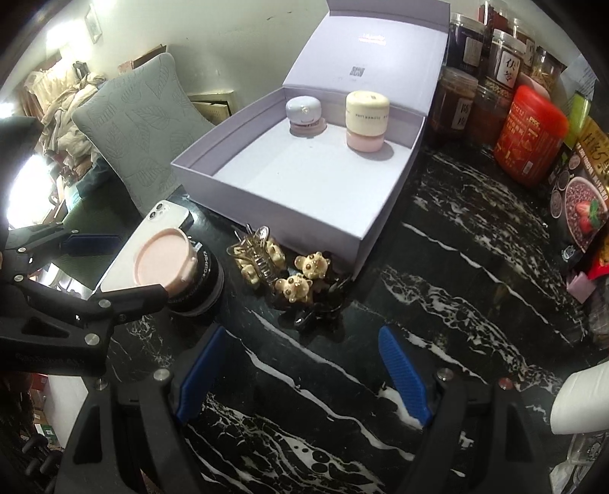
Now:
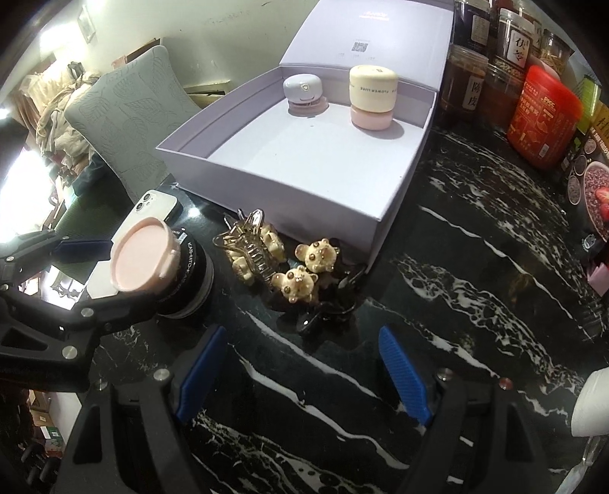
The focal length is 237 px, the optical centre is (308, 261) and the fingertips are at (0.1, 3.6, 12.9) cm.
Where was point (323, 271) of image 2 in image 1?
[316, 278]
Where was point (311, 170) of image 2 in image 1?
[309, 190]
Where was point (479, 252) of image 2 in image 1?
[457, 264]
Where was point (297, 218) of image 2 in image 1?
[297, 235]
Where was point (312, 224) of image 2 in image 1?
[309, 240]
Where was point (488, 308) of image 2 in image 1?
[461, 312]
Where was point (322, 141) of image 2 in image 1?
[319, 162]
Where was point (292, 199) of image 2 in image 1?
[293, 219]
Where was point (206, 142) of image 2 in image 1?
[214, 159]
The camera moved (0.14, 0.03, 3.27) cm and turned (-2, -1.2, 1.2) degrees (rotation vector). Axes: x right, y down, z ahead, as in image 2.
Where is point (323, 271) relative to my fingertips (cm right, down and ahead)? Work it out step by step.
Same point in image 1: (316, 278)
Lens distortion: small
With the camera's turn undone = (316, 278) rotated by (2, 1.2, -1.2) degrees = (321, 269)
Shift in x = 321 - 323 = -2 px, too small to triangulate
Depth ~ 13.0 cm
Right of the camera = (x - centre x) * depth / focal length = (323 - 308) * 13.0 / 237 = 0.8 cm
Down from the camera = (y - centre y) * depth / focal length = (271 - 261) * 13.0 / 237 = 0.5 cm
From the fingertips = (right, down, depth) - fingertips = (0.8, 0.5, 13.0) - (0.1, 3.6, 12.9) = (0.7, -3.1, 0.1) cm
If I closed now, would that point be between the fingertips? no
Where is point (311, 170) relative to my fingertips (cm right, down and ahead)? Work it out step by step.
Same point in image 1: (309, 190)
Lens distortion: too large to triangulate
Depth ~ 22.0 cm
Right of the camera ~ 0.4 cm
Down from the camera ~ -8.9 cm
From the fingertips = (right, down, depth) - fingertips = (0.4, -8.9, 22.0) - (0.1, 3.6, 12.9) = (0.3, -12.5, 9.1) cm
If I closed now, would that point be between the fingertips? no
